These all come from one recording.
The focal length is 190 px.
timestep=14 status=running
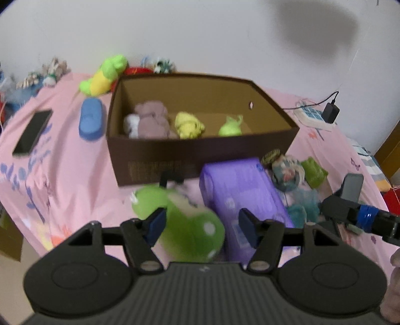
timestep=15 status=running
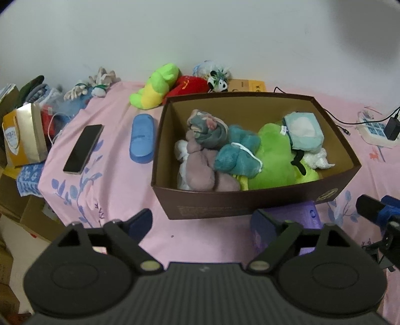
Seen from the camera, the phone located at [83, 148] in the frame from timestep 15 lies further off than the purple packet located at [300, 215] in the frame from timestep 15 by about nineteen centimetres.
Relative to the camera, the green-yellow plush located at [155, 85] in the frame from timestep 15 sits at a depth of forty-five centimetres.
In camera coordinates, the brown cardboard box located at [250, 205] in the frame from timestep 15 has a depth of twenty-four centimetres.
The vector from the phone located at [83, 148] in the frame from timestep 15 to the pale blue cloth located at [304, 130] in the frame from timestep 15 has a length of fifty-two centimetres.
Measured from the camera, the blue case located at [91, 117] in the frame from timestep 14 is thirty-four centimetres away.
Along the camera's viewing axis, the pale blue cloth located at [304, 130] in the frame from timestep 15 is thirty centimetres out.
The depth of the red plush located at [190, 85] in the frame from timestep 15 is forty-eight centimetres.
